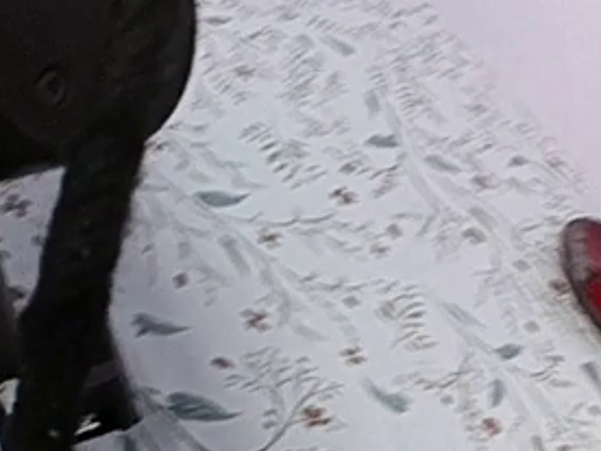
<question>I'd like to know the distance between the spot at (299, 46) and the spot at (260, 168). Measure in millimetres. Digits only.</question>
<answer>181</answer>
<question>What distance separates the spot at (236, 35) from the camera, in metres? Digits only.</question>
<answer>0.563</answer>
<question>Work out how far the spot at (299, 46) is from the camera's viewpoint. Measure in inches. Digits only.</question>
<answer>23.5</answer>
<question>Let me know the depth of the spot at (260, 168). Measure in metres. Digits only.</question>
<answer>0.456</answer>
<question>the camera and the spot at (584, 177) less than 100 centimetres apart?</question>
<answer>Yes</answer>
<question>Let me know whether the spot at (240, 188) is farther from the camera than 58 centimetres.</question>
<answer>No</answer>
